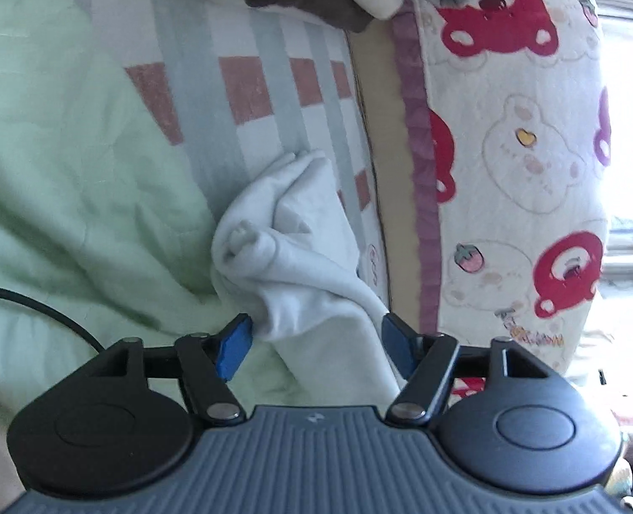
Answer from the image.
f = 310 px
(1) please estimate depth for point 212,405
Tell me briefly.
Solution: It's 6.3 centimetres away.
(2) please estimate depth for point 440,54
Tell me briefly.
Solution: It's 45.8 centimetres away.
(3) please estimate depth for point 398,432
Tell me briefly.
Solution: It's 5.6 centimetres away.
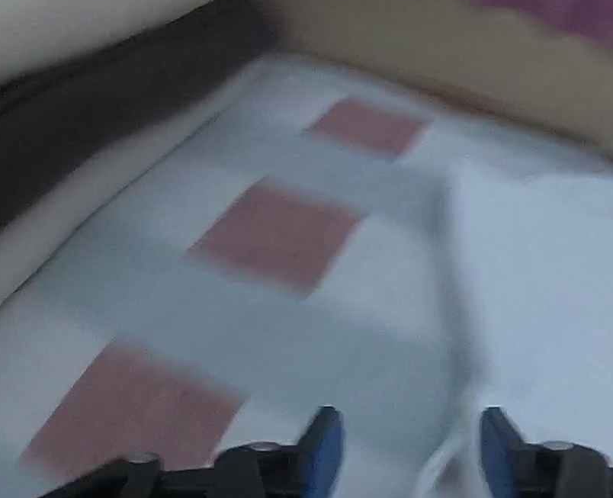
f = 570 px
(4) please estimate depth for point 50,330
Tell me briefly.
Solution: It's 24.7 centimetres away.
(5) please estimate depth for point 180,166
Tell me briefly.
Solution: It's 34.4 centimetres away.
(6) please estimate depth for point 252,348
Tell me briefly.
Solution: It's 24.9 centimetres away.
